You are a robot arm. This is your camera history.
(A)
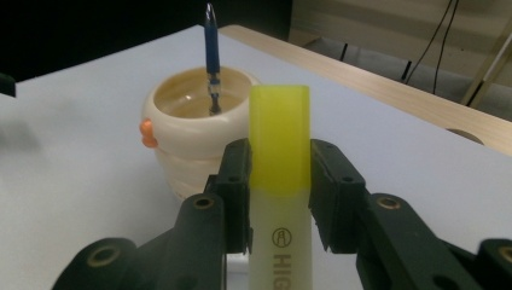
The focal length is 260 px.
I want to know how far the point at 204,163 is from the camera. The depth is 196 millimeters.
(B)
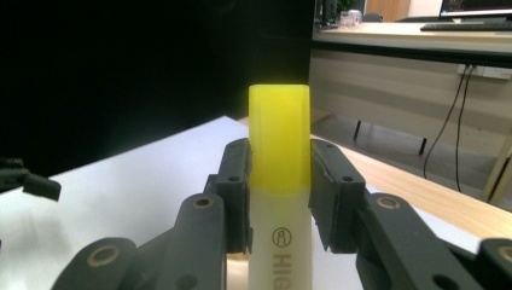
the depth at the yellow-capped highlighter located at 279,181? 97 millimeters.
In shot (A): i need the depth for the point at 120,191 Depth: 259 millimeters.
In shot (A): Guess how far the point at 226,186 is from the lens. Looks like 71 millimeters.
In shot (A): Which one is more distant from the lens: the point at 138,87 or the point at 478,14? It's the point at 478,14.
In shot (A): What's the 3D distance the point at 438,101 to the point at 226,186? Approximately 419 millimeters.
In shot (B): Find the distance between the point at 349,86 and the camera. The depth is 1511 millimeters.
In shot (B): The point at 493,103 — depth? Maybe 1076 millimeters.
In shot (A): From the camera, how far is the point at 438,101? 379 millimeters, roughly.
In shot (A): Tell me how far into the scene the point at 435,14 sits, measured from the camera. Roughly 1119 millimeters from the viewpoint.
